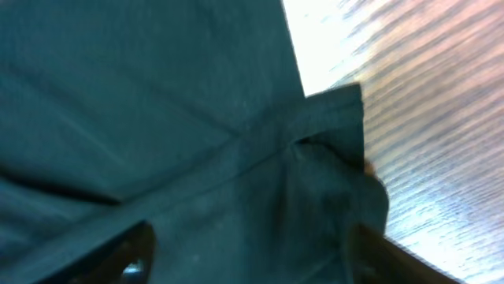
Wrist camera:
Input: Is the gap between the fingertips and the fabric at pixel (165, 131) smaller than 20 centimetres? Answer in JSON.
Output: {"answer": true}
